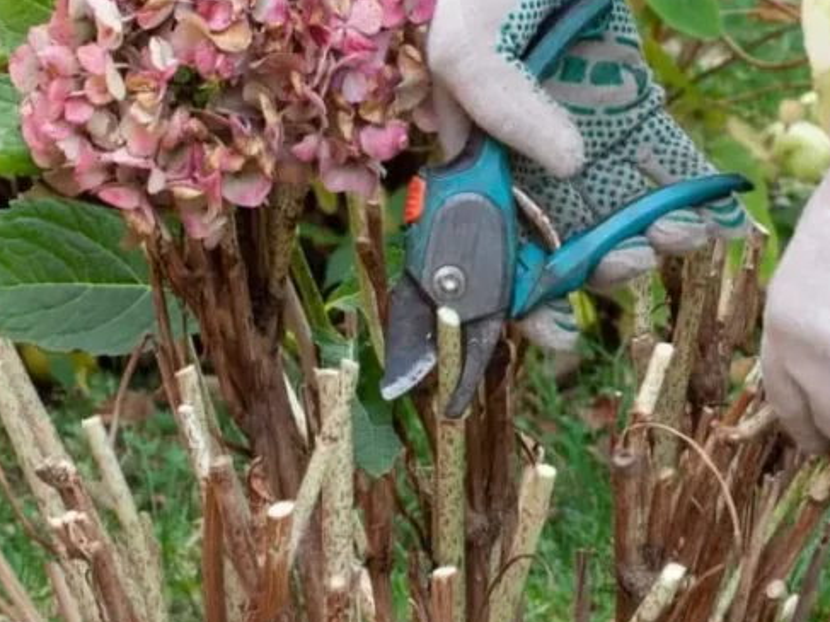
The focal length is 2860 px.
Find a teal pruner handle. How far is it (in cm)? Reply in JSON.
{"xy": [607, 239], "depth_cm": 124.3}
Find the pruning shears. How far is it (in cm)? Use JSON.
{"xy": [489, 241], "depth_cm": 122.8}
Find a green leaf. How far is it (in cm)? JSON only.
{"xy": [51, 278], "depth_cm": 132.7}
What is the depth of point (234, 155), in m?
1.20
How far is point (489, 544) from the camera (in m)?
1.37
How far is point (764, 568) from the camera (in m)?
1.41
